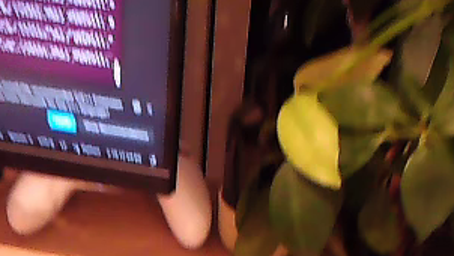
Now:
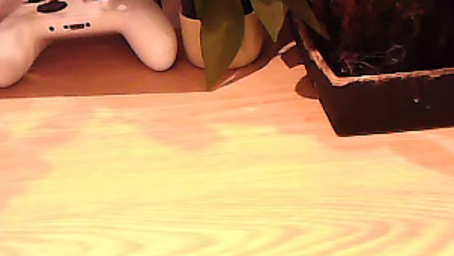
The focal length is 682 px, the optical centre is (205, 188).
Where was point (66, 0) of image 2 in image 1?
hidden
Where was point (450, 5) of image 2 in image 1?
out of view
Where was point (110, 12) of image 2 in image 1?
hidden
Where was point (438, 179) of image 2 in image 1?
out of view
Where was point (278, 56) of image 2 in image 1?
[314, 254]
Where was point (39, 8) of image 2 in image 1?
hidden
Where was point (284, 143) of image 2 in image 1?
out of view
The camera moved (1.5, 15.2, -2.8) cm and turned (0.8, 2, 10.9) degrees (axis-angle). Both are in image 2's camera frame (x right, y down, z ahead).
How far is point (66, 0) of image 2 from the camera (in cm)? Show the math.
Match in image 1: hidden, so can't triangulate
Depth ≈ 56.7 cm
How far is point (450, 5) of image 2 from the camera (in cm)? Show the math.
Match in image 1: out of view, so can't triangulate
Depth ≈ 48.5 cm
